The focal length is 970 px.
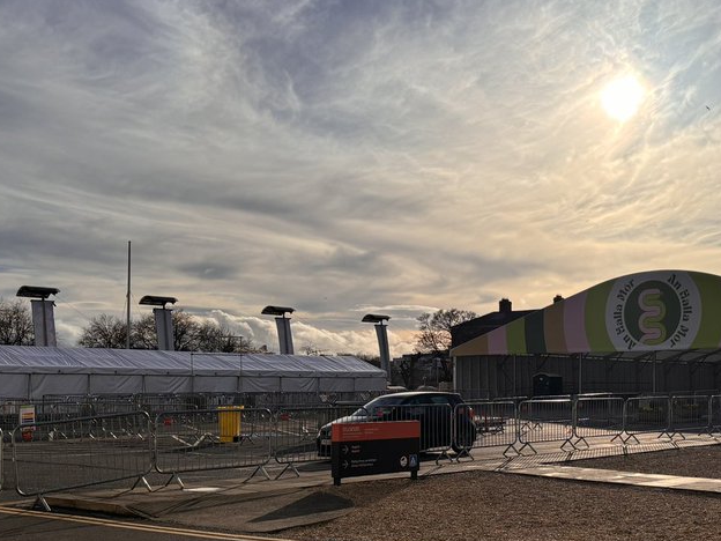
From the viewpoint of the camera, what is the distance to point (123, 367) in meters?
52.4

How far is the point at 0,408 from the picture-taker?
39.7m

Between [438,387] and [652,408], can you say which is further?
[438,387]

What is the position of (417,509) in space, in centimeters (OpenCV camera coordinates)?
(88, 369, 1478)

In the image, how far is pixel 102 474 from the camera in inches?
851

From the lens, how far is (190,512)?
15.1 meters

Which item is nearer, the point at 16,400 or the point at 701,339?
the point at 16,400

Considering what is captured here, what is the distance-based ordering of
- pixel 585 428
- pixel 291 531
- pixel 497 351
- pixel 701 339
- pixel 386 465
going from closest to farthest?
pixel 291 531, pixel 386 465, pixel 585 428, pixel 701 339, pixel 497 351

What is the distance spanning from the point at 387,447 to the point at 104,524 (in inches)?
234

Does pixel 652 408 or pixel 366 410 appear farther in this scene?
pixel 652 408

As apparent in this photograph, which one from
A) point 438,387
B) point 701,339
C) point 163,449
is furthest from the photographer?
point 438,387

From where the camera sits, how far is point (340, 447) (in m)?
17.9

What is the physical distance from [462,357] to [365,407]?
3436 cm

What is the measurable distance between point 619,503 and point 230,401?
3234 cm

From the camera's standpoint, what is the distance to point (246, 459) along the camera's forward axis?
22746 mm

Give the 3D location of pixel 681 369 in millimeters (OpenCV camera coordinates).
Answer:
(19509, 6006, 57142)

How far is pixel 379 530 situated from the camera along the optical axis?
511 inches

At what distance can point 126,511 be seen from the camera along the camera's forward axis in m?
14.9

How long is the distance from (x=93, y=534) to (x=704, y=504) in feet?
29.9

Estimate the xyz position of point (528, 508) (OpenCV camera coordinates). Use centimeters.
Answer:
(260, 369, 1467)

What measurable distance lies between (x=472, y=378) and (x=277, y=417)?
3350cm

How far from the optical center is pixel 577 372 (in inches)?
2109

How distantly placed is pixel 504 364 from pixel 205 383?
57.0ft
